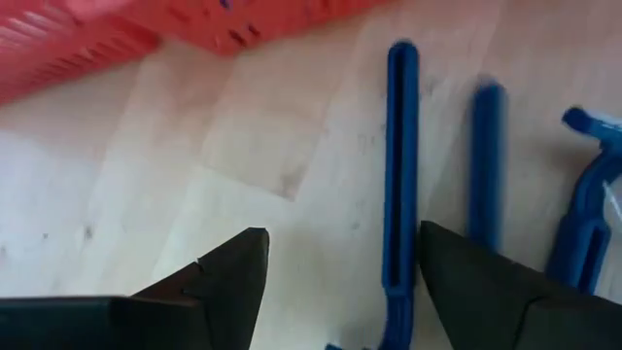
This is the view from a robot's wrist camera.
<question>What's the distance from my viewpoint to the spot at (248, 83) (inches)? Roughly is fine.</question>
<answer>~5 inches</answer>
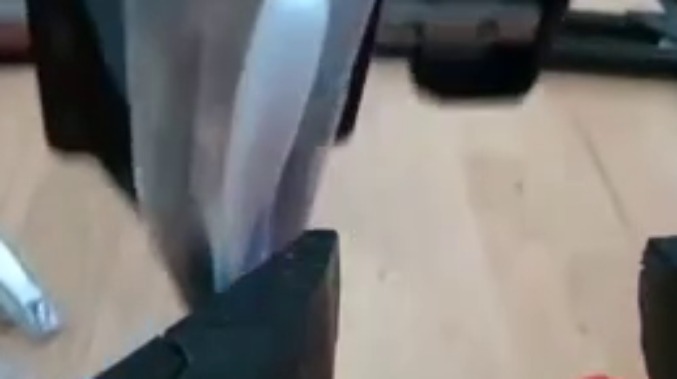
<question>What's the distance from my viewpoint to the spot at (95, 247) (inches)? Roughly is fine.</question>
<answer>~17 inches</answer>
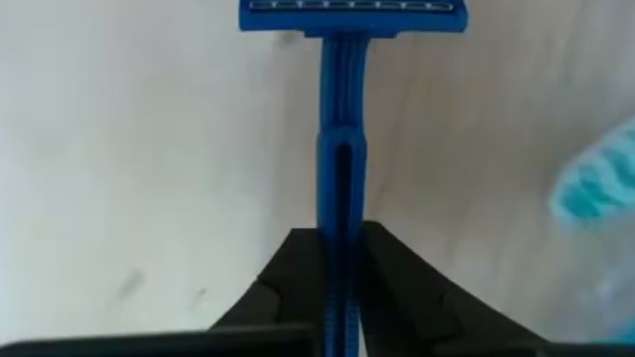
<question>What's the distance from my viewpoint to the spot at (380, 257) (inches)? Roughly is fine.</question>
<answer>~3 inches</answer>
